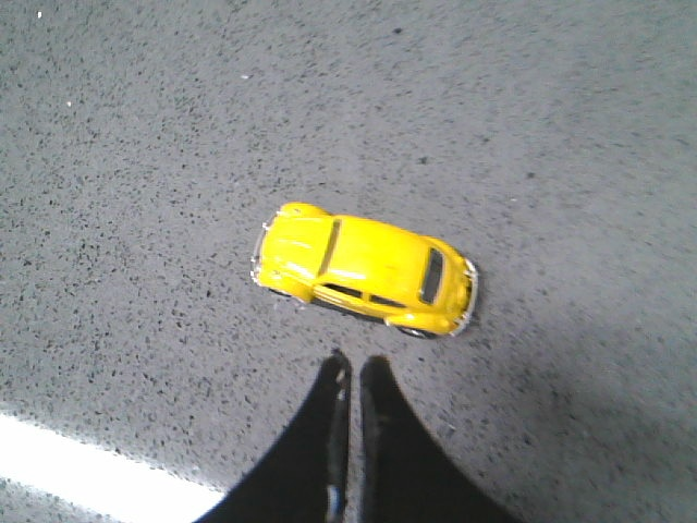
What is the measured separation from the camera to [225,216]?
0.293 m

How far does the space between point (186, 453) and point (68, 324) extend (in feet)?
0.297

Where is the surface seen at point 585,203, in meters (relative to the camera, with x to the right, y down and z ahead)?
(0.127, -0.025, 0.293)

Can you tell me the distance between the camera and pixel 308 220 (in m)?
0.268

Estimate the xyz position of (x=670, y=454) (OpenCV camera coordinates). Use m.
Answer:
(0.148, 0.095, 0.250)

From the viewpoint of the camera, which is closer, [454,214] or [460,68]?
[454,214]

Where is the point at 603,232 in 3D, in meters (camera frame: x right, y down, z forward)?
(0.134, -0.009, 0.287)

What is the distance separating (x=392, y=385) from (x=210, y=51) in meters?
0.289

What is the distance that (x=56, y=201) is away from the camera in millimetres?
296

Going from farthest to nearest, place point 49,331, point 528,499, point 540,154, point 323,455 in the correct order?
point 540,154, point 49,331, point 528,499, point 323,455

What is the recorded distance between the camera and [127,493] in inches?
9.72

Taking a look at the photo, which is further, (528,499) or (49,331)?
(49,331)

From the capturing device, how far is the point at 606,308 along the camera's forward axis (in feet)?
0.897

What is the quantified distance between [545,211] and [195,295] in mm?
192

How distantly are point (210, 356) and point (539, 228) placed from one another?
185 millimetres

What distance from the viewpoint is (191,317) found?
0.899ft

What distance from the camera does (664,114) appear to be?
12.27 inches

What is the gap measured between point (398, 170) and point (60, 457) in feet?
0.727

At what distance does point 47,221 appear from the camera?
29.2 centimetres

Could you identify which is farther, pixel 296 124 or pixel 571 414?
pixel 296 124

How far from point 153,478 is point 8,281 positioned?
0.422 feet

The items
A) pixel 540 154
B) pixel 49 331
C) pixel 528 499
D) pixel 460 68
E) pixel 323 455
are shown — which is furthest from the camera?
pixel 460 68

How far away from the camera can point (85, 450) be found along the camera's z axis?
253 mm
